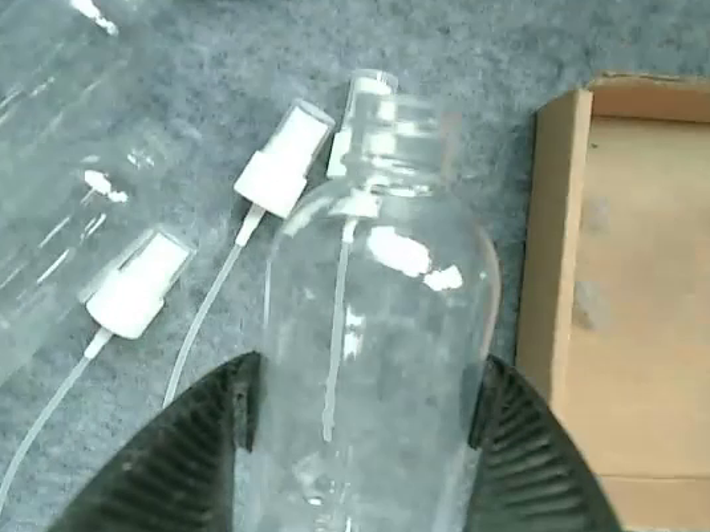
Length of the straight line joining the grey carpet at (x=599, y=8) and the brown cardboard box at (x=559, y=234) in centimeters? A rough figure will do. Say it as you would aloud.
Ten centimetres.
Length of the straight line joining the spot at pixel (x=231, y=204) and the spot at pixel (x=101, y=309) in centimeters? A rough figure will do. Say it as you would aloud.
Six centimetres.
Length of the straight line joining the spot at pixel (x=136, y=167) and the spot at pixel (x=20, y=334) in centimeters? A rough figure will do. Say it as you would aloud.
Eight centimetres.
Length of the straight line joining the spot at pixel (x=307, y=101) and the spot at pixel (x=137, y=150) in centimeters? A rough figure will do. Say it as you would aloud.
Seven centimetres.
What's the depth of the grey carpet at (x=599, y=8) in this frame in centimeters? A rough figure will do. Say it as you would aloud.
Twenty-three centimetres.
